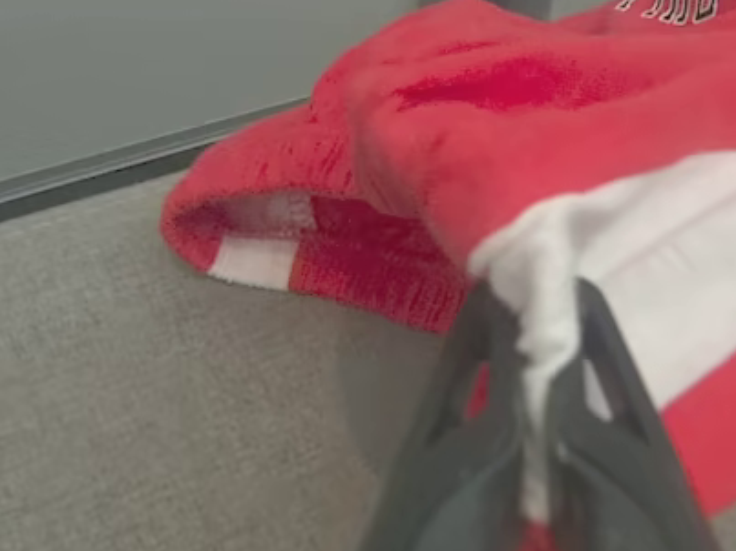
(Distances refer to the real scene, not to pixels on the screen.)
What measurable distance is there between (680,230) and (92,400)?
0.532ft

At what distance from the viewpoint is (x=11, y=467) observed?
22.1 cm

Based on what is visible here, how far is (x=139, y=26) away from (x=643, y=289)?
468mm

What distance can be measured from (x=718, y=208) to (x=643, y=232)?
0.01 meters

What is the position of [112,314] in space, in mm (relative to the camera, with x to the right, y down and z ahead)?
(-62, 9, 245)

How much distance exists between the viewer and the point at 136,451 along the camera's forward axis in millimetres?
224

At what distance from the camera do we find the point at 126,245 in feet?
0.84

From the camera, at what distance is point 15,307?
0.25 meters

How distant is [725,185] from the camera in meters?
0.11

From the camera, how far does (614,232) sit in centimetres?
10.8

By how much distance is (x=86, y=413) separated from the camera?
229mm

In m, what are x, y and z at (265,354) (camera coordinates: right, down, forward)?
(-0.024, 0.020, 0.239)

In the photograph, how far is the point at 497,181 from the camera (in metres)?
0.12

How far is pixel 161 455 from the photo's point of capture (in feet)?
0.73

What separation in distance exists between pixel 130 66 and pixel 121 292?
331 mm

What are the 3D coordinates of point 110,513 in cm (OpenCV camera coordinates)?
(-5.4, 5.1, 21.5)
